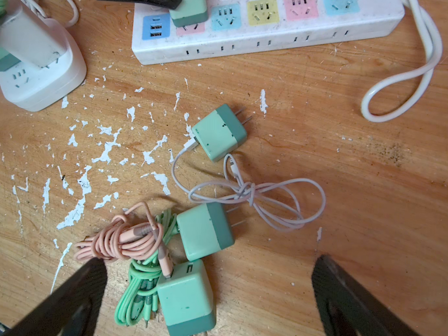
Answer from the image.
Prompt: Teleop here — fingers closer to the green charger plug near <185, 292> or the power strip near <335, 4>?
Response: The green charger plug.

